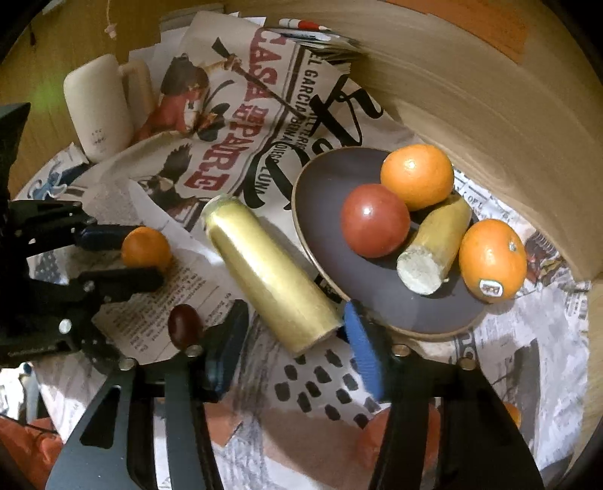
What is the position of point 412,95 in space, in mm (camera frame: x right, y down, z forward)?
(150, -197, 220)

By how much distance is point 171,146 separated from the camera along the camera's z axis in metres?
0.22

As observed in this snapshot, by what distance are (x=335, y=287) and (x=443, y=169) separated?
0.414 feet

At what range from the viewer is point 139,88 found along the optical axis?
20.2 centimetres

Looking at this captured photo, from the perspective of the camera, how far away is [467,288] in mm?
150

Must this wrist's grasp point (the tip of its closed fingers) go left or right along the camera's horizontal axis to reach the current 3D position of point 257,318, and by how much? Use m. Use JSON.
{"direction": "left", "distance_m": 0.024}

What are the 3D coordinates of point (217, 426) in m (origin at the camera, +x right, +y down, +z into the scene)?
(-0.042, 0.096, 0.096)

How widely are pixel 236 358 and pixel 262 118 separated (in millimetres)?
238

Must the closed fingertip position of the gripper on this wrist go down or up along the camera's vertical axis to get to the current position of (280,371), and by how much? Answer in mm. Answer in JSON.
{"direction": "down", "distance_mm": 32}

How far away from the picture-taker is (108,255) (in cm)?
13.6

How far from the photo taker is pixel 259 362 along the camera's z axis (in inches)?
4.78

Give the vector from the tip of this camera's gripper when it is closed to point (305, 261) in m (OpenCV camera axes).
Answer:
(0.006, -0.029, 0.034)

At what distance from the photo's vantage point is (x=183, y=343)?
110 mm

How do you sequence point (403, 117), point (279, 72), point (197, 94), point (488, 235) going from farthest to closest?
point (403, 117) > point (197, 94) > point (279, 72) > point (488, 235)

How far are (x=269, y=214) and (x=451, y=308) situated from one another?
15.9 centimetres

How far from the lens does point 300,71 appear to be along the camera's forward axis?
0.18m

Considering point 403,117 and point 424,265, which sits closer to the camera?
point 424,265

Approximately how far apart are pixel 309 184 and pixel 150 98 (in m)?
0.27

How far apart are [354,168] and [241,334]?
18.3 centimetres

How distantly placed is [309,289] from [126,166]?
0.23m

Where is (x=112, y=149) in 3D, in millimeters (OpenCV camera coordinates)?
(-247, -137, 223)

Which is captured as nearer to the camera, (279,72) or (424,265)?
(424,265)

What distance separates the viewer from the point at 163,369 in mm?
65

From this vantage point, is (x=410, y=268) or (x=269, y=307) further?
(x=410, y=268)

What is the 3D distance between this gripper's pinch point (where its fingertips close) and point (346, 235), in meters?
0.06

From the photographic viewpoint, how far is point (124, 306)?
0.12 metres

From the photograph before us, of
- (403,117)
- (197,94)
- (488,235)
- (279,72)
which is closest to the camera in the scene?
(488,235)
